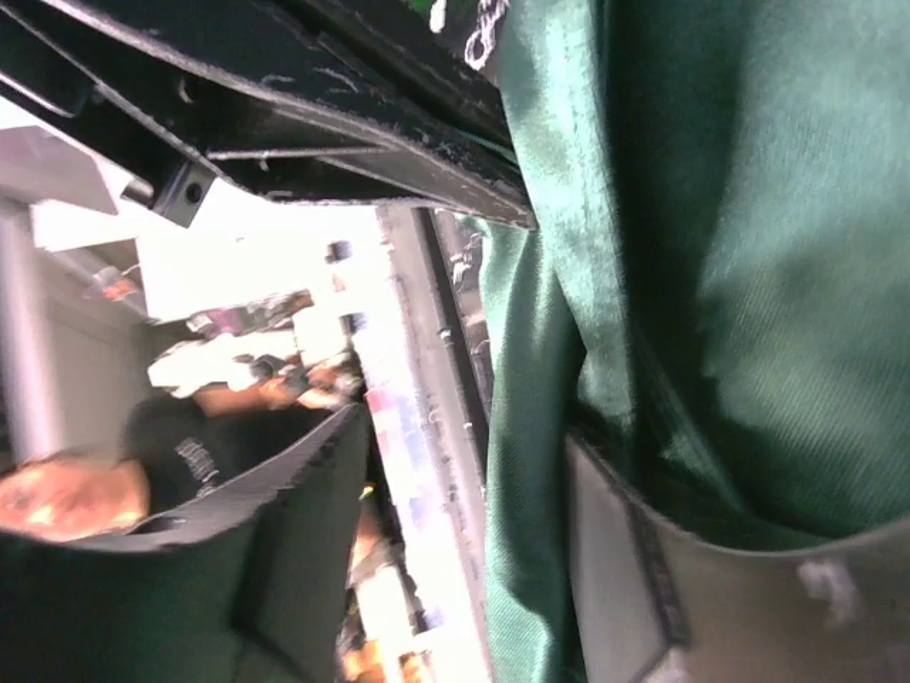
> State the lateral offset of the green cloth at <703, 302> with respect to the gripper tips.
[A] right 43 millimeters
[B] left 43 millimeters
[A] right 43 millimeters
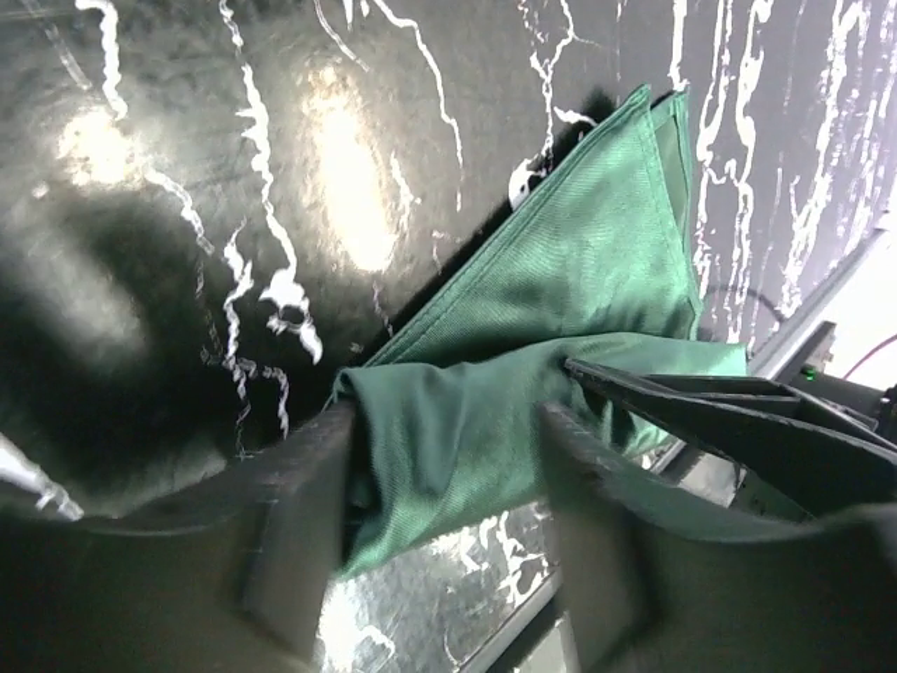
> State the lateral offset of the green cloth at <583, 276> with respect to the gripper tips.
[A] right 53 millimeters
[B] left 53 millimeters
[A] right 53 millimeters
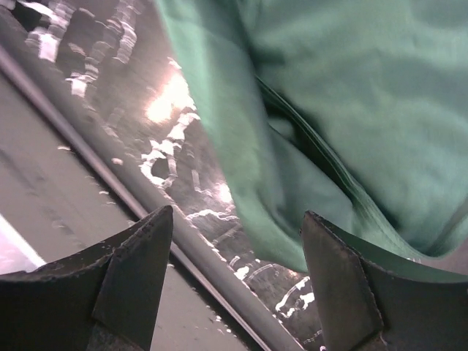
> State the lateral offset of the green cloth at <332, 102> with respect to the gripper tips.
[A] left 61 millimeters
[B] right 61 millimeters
[B] right 61 millimeters
